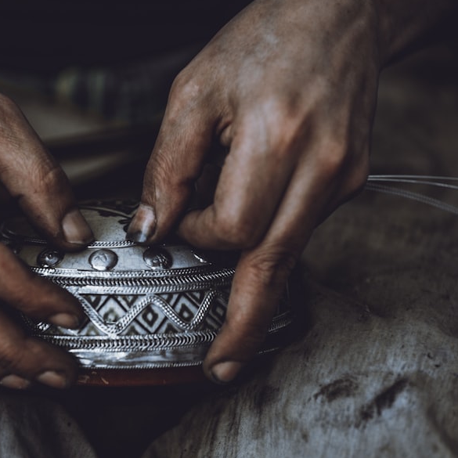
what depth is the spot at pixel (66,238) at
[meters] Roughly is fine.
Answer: 0.37
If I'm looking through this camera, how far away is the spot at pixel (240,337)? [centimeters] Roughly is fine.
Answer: 36
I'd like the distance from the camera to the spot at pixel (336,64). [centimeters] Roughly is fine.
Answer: 37
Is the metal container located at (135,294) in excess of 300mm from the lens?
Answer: Yes
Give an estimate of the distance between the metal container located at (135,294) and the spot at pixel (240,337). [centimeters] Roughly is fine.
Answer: 5
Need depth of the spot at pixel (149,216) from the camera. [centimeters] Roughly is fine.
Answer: 38
